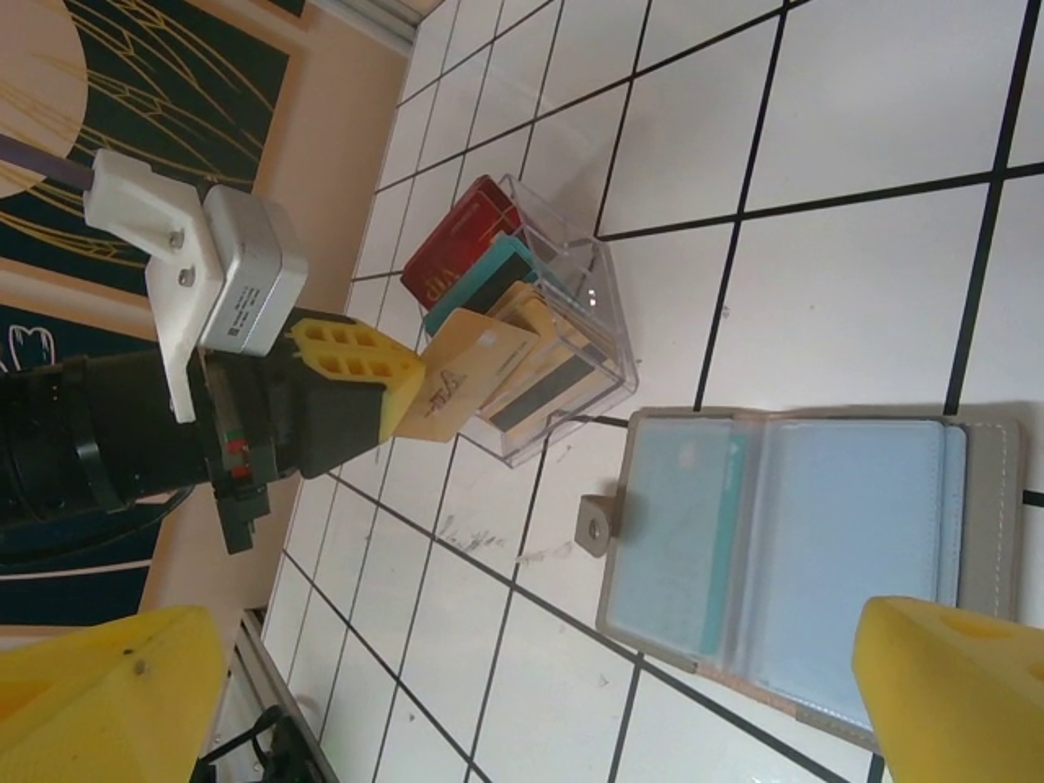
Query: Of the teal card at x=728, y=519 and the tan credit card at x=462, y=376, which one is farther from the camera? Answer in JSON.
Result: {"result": "tan credit card"}
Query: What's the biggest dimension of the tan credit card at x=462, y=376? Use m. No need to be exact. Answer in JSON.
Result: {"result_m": 0.08}
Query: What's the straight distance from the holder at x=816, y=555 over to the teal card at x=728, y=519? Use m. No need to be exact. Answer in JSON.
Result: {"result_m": 0.04}
